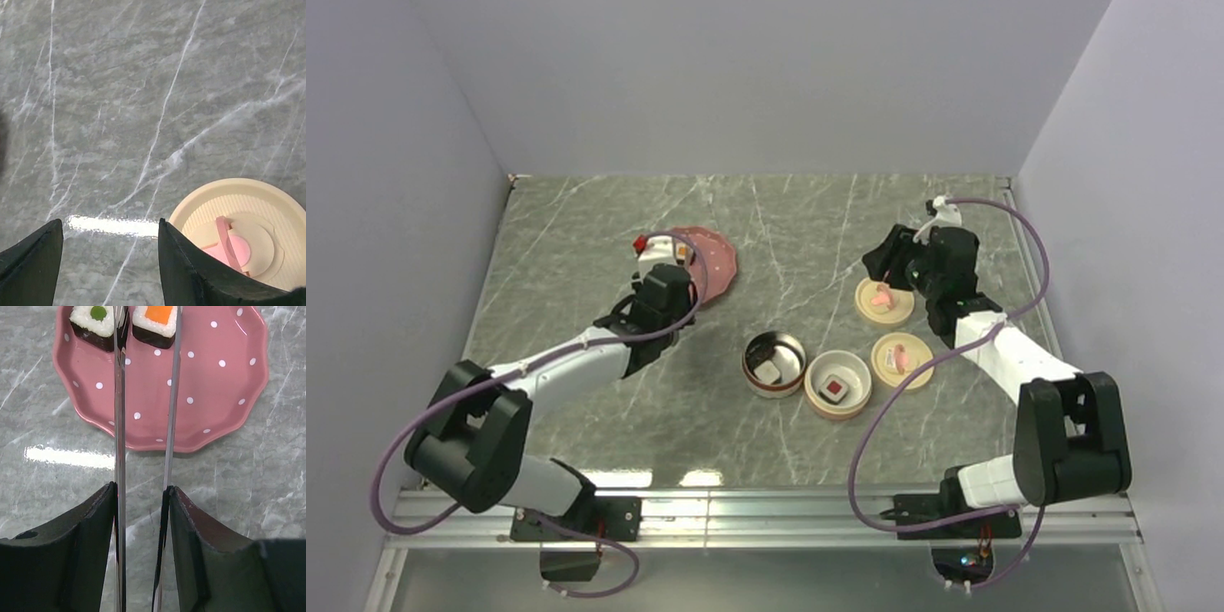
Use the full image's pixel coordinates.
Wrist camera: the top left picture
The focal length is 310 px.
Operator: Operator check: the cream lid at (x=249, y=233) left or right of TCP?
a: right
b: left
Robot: a
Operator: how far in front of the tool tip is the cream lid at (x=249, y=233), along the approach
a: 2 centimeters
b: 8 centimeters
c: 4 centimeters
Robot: c
